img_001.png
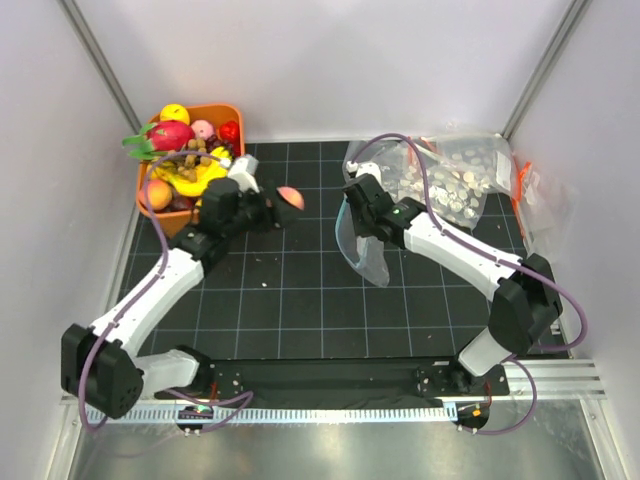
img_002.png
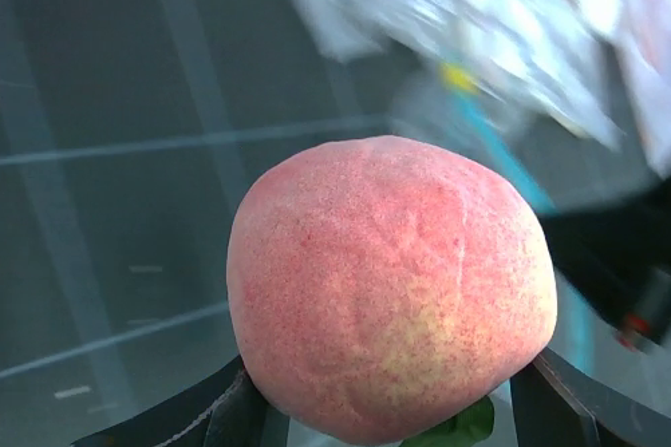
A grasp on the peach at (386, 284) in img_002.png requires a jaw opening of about 0.066 m.
